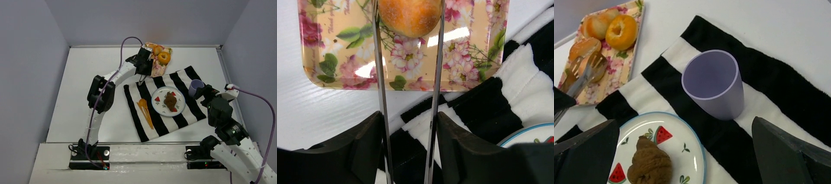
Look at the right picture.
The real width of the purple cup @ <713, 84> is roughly 3.0 inches.
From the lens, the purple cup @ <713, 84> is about 14.7 inches away.
